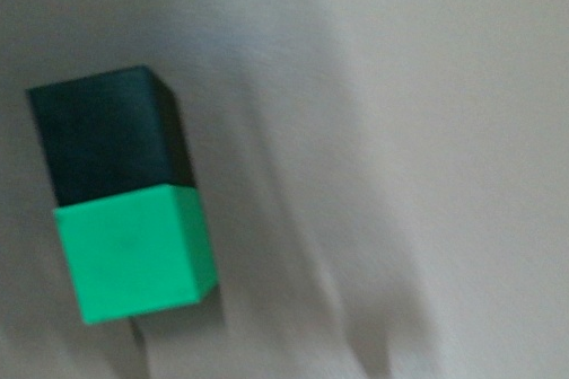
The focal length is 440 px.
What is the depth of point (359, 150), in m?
0.159
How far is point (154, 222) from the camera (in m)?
0.123
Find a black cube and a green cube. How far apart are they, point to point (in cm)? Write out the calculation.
Black cube: pixel (113, 129), depth ~ 12.0 cm
Green cube: pixel (136, 254), depth ~ 12.4 cm
Gap in the image plane ~ 3.5 cm
Depth gap = 12.4 - 12.0 = 0.4 cm
Total distance = sqrt(gap in the image plane**2 + depth gap**2) = sqrt(3.5**2 + 0.4**2) = 3.5 cm
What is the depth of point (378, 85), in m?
0.158
